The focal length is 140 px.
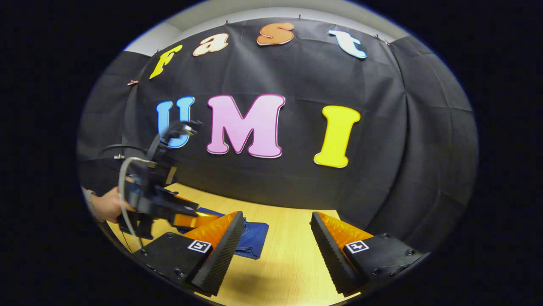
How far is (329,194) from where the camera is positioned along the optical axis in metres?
0.665

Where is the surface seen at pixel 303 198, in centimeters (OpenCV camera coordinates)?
(16.7, 25.8, 69.4)

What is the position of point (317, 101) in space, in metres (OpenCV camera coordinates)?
(0.210, -0.287, 0.554)

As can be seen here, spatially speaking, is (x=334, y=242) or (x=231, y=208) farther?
(x=231, y=208)

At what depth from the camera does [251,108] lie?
601 mm

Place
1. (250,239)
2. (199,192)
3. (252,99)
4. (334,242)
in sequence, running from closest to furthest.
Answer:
(334,242), (250,239), (252,99), (199,192)

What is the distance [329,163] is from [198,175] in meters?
0.751

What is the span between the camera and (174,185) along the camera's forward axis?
0.840 meters

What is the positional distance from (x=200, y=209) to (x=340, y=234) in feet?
2.491

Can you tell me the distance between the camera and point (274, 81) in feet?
1.816

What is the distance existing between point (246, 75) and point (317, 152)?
0.559 metres

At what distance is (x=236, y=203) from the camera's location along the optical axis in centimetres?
74.9

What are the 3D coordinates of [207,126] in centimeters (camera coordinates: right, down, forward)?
(-34.5, -18.3, 64.9)

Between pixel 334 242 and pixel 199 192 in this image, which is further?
pixel 199 192

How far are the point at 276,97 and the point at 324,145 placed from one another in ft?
1.115

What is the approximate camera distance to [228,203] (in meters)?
0.736

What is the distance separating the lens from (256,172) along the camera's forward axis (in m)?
0.685

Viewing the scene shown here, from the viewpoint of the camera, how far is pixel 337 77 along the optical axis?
500 mm

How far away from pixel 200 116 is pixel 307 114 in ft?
1.851

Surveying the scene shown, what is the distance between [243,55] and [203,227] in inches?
31.99

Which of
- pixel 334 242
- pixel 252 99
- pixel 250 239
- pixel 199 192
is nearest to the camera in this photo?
pixel 334 242

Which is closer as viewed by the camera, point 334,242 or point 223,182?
point 334,242

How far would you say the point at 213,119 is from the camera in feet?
2.093
